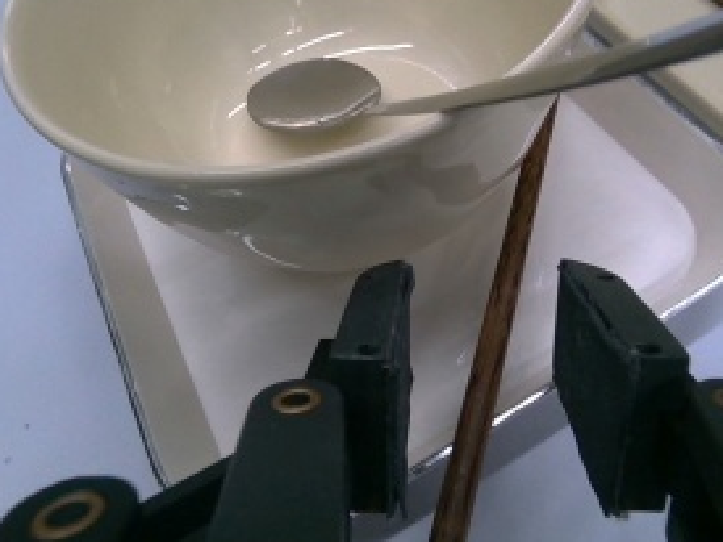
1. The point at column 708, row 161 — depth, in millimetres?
The depth is 136 mm.
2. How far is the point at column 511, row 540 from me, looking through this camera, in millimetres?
That's 116 mm.
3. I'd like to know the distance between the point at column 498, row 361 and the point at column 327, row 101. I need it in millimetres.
88 mm or so.
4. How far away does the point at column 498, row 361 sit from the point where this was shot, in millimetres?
The point at column 498, row 361 sits about 111 mm away.
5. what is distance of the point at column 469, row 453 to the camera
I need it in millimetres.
I'd estimate 105 mm.
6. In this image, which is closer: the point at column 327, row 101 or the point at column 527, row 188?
That would be the point at column 527, row 188.
